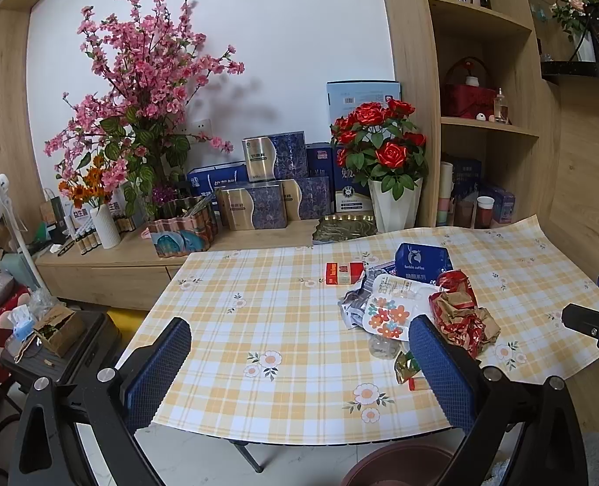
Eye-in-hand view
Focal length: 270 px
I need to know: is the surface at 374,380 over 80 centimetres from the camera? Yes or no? No.
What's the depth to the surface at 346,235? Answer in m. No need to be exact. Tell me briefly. The distance between the lens and the surface at 346,235 is 0.86 metres.
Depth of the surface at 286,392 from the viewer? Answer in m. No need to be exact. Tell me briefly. The distance between the lens and the surface at 286,392 is 0.37 metres.
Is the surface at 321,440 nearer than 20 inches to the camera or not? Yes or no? Yes.
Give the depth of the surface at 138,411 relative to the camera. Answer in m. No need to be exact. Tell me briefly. From where the picture was taken, the surface at 138,411 is about 0.06 metres away.
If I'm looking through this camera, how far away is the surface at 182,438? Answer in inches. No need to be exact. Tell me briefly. The distance between the lens and the surface at 182,438 is 27 inches.
